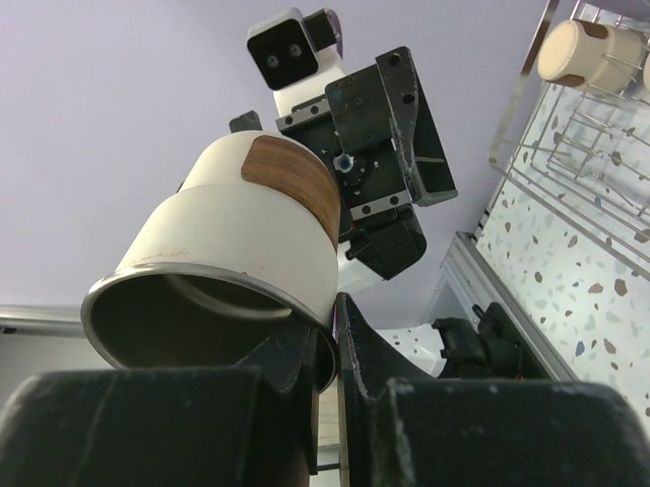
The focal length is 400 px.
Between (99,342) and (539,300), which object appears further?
(539,300)

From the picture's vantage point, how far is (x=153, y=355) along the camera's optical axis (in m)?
0.140

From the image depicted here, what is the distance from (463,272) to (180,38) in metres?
0.634

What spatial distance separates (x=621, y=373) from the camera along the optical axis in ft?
1.505

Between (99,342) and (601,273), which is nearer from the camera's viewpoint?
(99,342)

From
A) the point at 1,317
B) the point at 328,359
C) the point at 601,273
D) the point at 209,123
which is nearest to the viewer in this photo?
the point at 328,359

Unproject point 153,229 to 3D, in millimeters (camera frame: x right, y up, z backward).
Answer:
(-51, 6, -114)

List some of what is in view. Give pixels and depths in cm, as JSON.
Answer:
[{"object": "cream cup", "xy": [245, 245], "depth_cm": 10.8}]

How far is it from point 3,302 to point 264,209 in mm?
927

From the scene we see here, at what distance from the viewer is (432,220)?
0.812 m

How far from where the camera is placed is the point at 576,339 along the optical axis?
52.4cm

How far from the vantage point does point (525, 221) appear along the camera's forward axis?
2.115ft

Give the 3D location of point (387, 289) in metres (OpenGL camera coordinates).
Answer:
(0.123, -0.090, -0.904)

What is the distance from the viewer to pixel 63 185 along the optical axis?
2.176 feet

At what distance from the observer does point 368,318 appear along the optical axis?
0.943 m

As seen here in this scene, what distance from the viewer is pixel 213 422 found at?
31 millimetres

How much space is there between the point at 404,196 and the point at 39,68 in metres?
0.596

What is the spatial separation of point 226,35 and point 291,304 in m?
0.581
